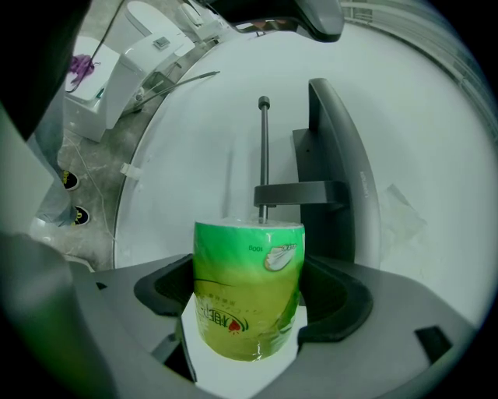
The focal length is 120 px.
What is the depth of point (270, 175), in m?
0.189
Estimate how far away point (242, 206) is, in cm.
19.5
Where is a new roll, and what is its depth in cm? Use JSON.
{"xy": [247, 288], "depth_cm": 4.8}
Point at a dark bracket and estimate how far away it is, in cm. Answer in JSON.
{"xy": [299, 193], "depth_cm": 8.4}
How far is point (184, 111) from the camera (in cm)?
41.1
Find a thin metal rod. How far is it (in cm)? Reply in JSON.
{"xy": [263, 157], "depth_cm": 11.4}
